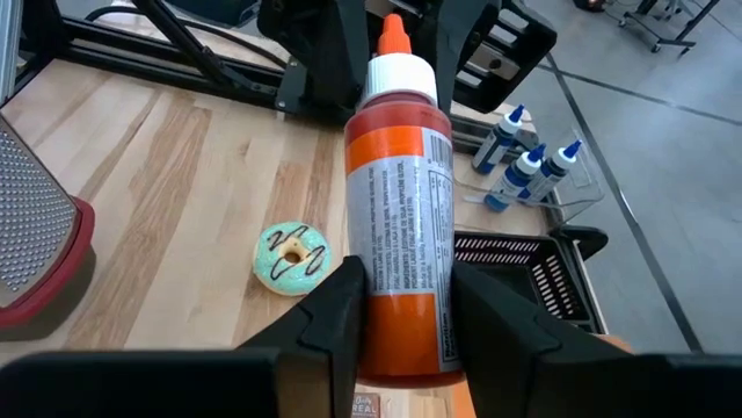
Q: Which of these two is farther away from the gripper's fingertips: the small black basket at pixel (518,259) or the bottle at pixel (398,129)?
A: the small black basket
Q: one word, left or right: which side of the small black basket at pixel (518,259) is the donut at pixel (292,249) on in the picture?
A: left
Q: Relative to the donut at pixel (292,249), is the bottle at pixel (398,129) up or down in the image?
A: up
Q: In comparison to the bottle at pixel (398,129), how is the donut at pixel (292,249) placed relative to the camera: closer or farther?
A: farther
